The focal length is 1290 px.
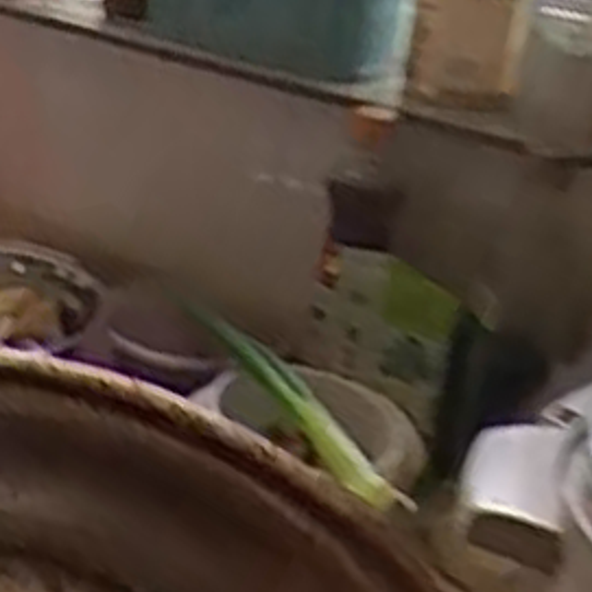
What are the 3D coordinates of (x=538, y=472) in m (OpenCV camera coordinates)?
(0.096, 0.071, 0.520)

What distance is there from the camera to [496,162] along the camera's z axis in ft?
2.580

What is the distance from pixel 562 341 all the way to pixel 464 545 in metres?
0.287

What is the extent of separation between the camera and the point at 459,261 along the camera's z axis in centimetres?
79.9

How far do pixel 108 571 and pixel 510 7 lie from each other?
0.521 meters

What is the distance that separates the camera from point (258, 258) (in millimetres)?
1264

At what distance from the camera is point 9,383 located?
39.2 centimetres

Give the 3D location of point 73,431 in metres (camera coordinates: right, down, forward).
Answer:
(-0.069, 0.042, 0.397)

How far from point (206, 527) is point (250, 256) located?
0.889m

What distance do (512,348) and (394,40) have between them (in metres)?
0.220

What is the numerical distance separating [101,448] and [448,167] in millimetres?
455

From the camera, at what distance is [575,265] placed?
758mm

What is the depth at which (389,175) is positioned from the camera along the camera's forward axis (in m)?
0.843

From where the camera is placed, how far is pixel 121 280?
973mm

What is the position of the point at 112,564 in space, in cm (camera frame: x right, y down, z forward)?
(-5.8, 8.5, 40.3)

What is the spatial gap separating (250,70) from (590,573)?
20.33 inches

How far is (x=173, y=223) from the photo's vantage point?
1346 millimetres

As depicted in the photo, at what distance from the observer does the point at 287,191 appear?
3.830ft
